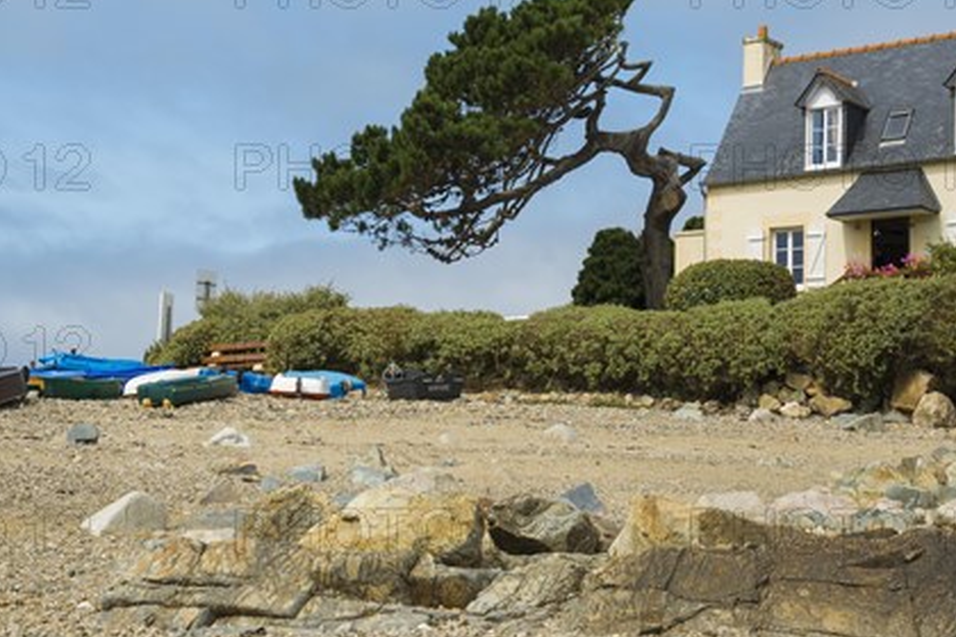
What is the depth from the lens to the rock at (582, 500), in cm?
1058.6
